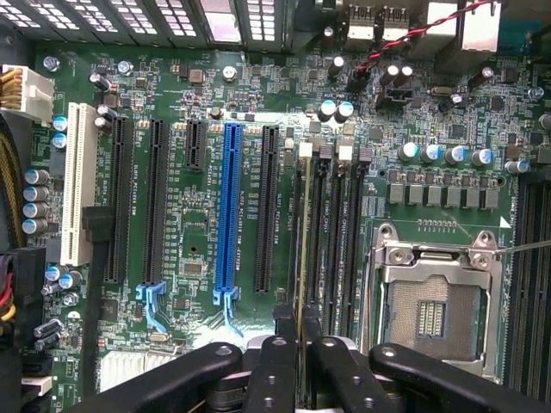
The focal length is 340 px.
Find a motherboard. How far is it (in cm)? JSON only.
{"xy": [264, 185], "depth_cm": 18.4}
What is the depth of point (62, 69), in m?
0.190
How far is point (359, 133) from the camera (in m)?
0.190
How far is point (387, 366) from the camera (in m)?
0.096
